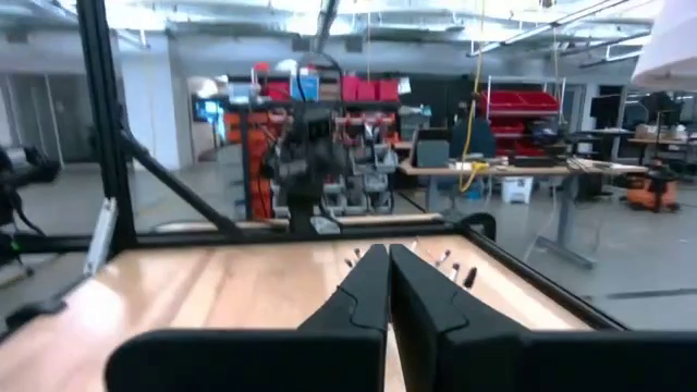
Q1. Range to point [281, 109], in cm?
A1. 245.3 centimetres

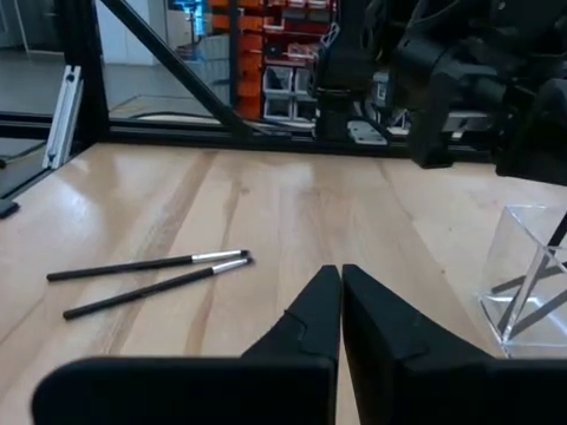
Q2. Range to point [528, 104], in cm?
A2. 20.2 centimetres

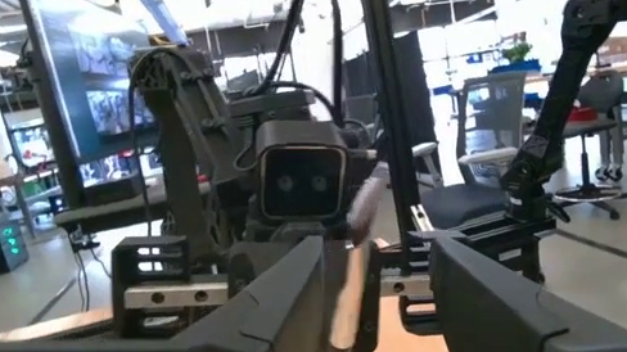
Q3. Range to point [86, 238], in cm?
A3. 111.8 centimetres

